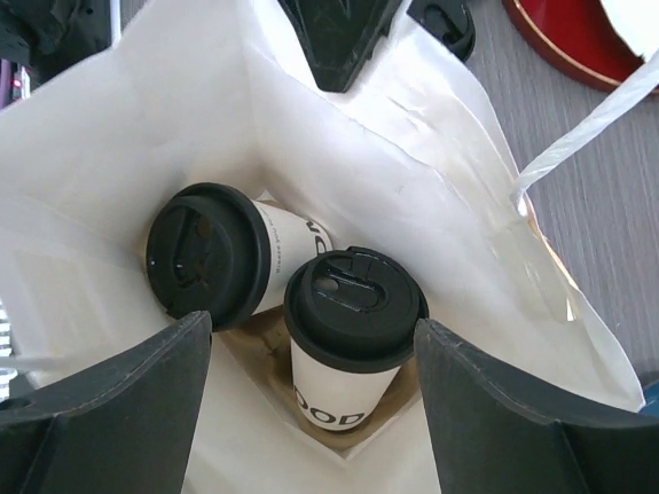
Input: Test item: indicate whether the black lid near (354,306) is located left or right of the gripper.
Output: It's right for the black lid near (354,306).
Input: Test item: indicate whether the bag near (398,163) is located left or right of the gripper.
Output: It's right for the bag near (398,163).
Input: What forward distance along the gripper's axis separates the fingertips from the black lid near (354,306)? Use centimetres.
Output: 6.2 cm ahead.
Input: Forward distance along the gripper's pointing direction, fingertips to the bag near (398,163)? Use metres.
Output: About 0.099 m.
